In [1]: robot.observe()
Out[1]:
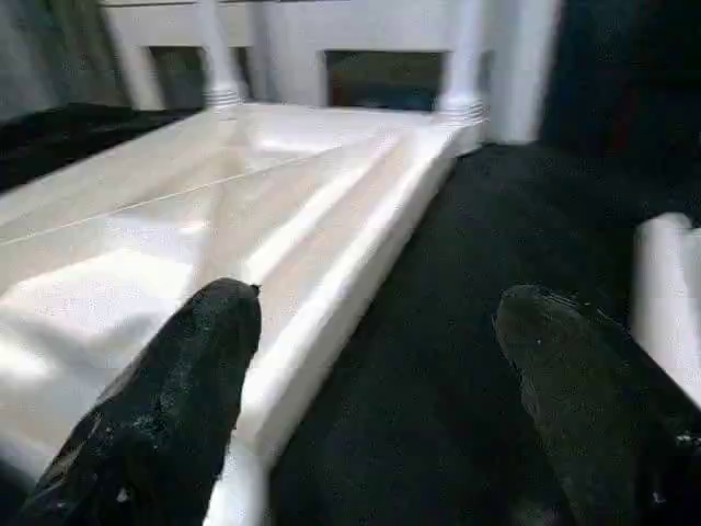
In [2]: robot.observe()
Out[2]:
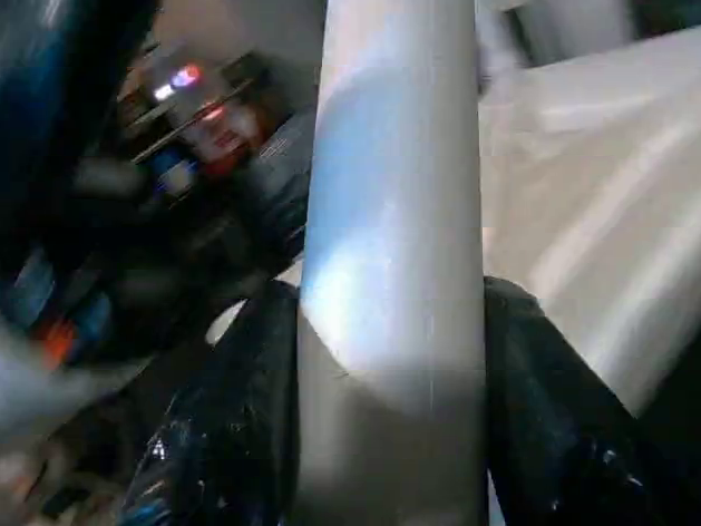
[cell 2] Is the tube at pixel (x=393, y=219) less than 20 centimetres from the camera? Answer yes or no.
yes
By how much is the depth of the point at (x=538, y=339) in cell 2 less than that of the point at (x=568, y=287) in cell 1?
22.3 centimetres
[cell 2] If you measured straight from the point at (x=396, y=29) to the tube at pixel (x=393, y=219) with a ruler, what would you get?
4.7 centimetres
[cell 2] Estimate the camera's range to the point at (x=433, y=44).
9.8 centimetres
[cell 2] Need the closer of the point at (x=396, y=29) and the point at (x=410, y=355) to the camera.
the point at (x=410, y=355)
